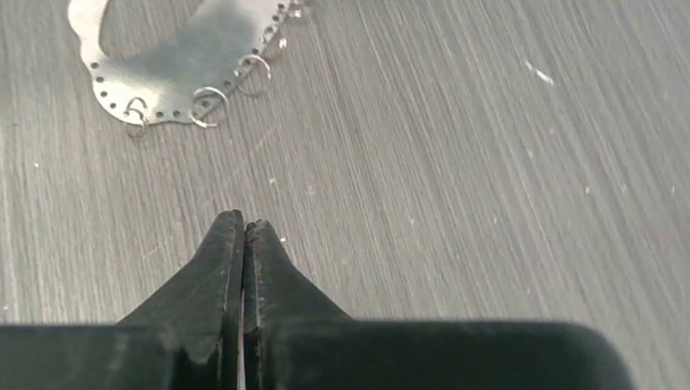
Hey, which is nearer the camera, the point at x=504, y=179 or the point at x=222, y=318? Tell me briefly. -> The point at x=222, y=318, it seems.
distance from the point at x=640, y=70 to the point at x=190, y=305, in mm? Answer in a sentence. -> The distance is about 428 millimeters.
Is the point at x=640, y=70 at less than 800 millimeters from the camera? Return a boolean. -> true
